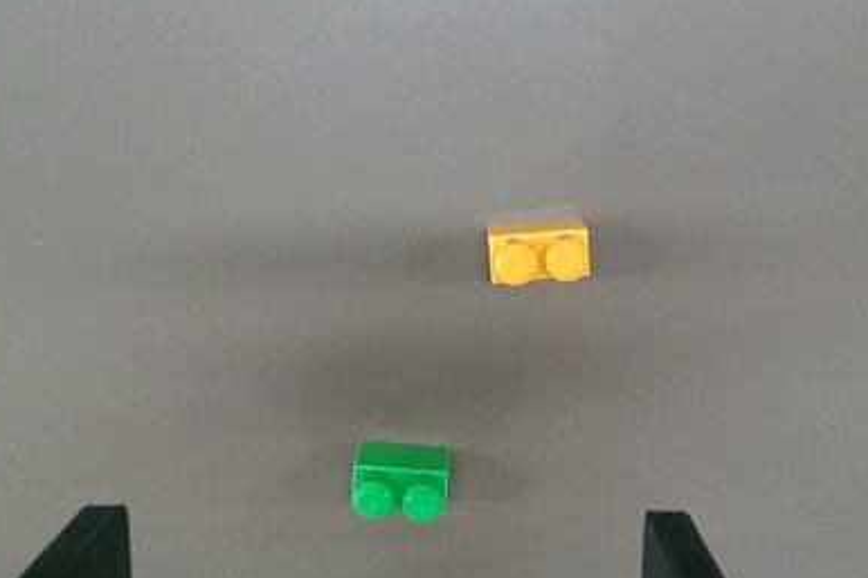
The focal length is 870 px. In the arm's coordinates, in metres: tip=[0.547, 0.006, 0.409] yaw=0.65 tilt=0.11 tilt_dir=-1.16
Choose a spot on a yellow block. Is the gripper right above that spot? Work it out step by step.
Yellow block: pixel (525, 253)
Going straight down, the gripper lands at: (446, 172)
Gap right in the image ≈ 0.049 m
Gap up in the image ≈ -0.043 m
Image right, in the arm's axes = (cos(yaw), sin(yaw)) = (cos(0.65), sin(0.65)) = (0.796, 0.605)
Image up, in the arm's axes = (-sin(yaw), cos(yaw)) = (-0.605, 0.796)
Move = gap right × image right + gap up × image up = 0.049 × (0.796, 0.605) + (-0.043) × (-0.605, 0.796) = (0.065, -0.005) m
New position = tip + move = (0.547, 0.006) + (0.065, -0.005) = (0.612, 0.001) m
Length of the move = √(0.065² + (-0.005)²) = 0.065 m
Lined up (within 0.02 m)? 0.065 ≥ 0.02, so no
